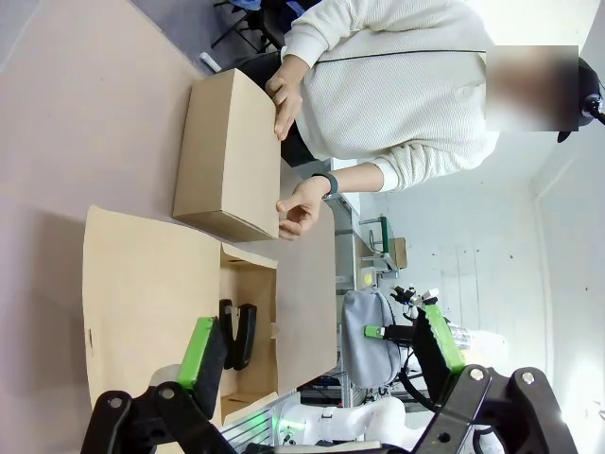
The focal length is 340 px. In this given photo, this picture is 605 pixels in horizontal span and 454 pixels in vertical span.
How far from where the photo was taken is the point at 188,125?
1.621 feet

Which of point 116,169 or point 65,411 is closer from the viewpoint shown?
point 65,411

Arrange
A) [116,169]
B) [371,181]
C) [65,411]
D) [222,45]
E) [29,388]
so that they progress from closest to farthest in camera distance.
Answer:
[29,388] < [65,411] < [116,169] < [371,181] < [222,45]

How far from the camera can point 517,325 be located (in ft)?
9.755

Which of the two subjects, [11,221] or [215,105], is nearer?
[11,221]

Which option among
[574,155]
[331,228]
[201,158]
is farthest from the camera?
[574,155]

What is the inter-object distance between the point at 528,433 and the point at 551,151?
152.11 inches

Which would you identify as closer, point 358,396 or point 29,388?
point 29,388

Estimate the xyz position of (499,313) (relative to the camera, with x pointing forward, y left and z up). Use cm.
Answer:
(309.2, -204.7, -84.7)

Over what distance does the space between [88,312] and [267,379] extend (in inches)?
15.41

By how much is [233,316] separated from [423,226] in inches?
136.84

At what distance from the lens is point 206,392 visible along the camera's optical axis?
0.349ft

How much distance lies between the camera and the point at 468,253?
3.429 m

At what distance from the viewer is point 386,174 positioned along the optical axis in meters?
0.790

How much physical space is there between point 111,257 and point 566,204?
364.4 cm

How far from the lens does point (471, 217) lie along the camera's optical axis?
3.539 metres

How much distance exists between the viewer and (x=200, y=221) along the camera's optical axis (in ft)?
1.622

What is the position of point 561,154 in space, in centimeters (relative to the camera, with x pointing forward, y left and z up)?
(269.2, -259.8, 77.7)

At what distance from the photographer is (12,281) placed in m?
0.234

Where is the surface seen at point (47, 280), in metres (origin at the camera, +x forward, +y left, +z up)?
(0.274, 0.255, -0.048)

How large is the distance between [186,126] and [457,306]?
135.96 inches

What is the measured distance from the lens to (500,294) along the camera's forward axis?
123.91 inches

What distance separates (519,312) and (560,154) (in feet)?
5.514
